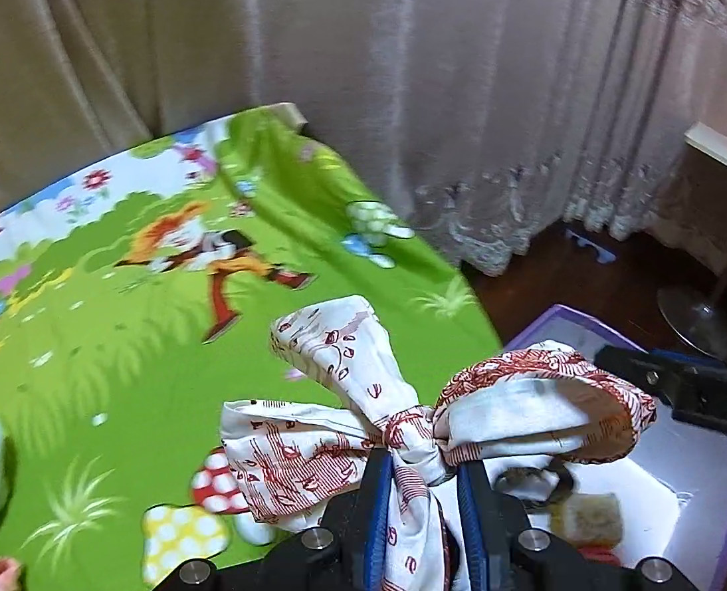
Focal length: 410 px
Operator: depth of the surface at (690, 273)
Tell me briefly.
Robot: Maybe 1.381 m.
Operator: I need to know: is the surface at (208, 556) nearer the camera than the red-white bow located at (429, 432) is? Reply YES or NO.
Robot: NO
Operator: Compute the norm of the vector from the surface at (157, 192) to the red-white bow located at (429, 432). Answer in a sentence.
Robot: That's roughly 0.571 m.
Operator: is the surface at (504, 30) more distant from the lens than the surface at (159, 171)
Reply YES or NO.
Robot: YES
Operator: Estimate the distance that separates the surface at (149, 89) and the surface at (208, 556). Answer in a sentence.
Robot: That's roughly 0.623 m.
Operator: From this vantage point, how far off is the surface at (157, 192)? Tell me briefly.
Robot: Looks like 0.537 m.
